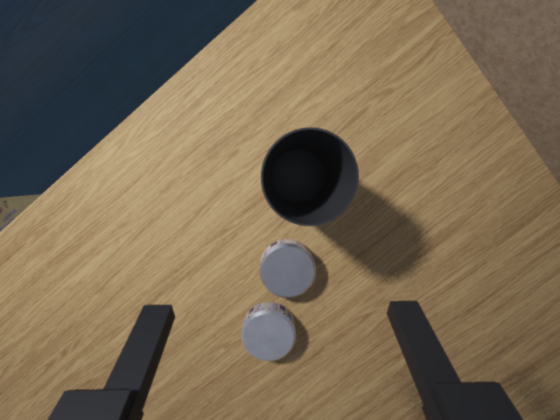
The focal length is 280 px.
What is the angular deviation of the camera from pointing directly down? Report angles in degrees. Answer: 7°.
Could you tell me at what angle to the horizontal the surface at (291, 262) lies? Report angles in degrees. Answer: 0°.
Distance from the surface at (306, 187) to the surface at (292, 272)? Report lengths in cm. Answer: 13 cm.
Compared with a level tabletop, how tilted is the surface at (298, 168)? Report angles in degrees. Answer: 0°.
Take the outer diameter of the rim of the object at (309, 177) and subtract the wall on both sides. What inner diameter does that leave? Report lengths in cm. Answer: 9 cm.
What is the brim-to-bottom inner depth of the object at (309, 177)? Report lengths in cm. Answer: 16 cm.
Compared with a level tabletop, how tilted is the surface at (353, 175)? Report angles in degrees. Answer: 88°.
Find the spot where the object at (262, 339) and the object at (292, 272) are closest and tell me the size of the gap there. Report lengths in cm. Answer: 2 cm.
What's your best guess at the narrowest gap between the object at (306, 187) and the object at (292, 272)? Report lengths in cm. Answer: 6 cm.
